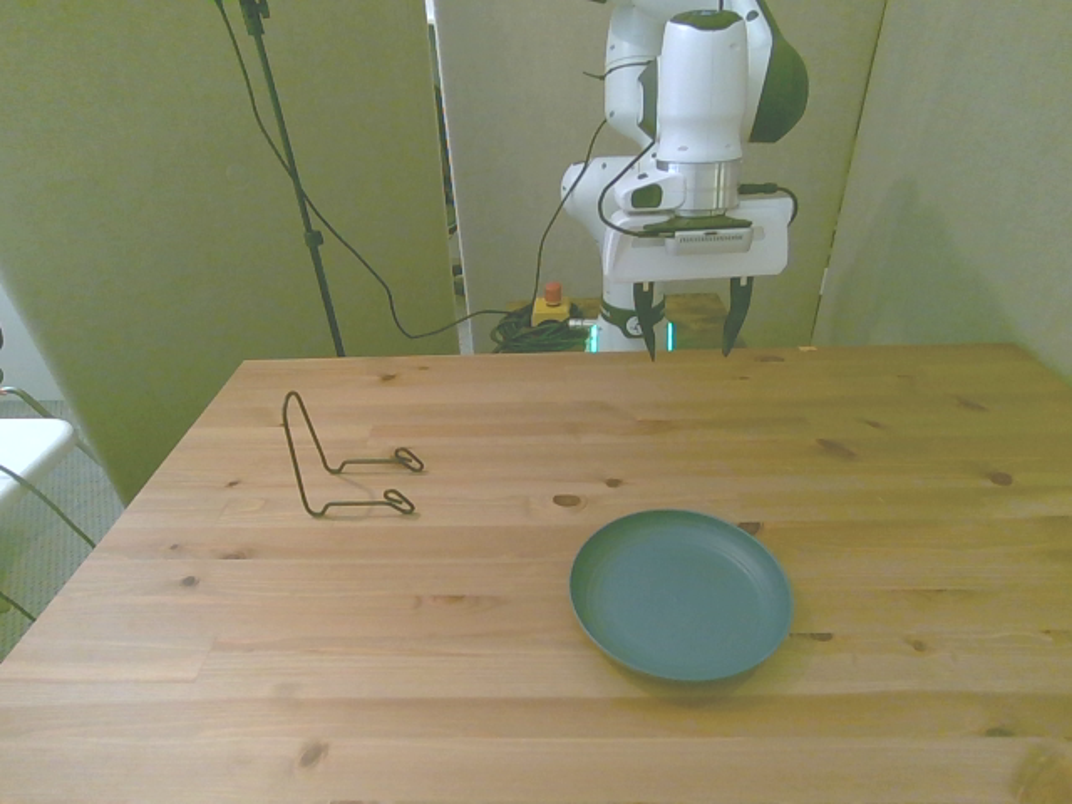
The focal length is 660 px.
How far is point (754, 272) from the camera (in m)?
0.71
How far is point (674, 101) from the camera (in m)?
0.62
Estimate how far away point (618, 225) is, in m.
0.68
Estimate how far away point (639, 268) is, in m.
0.71
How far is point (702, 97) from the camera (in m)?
0.61
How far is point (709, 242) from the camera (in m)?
0.69
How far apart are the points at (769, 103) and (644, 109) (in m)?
0.13
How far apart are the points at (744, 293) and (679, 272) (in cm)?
8.1
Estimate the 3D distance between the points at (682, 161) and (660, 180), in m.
0.03
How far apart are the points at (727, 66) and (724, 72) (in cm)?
0.6
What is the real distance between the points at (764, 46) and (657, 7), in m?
0.18
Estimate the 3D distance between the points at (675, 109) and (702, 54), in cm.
5.0
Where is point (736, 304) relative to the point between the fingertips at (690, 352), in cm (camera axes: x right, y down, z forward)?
4.1, -5.1, -3.9
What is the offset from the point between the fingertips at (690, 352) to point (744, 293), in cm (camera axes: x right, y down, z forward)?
4.9, -6.2, -4.5
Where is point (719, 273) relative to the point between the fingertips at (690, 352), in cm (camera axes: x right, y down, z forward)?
1.6, -8.0, -6.2
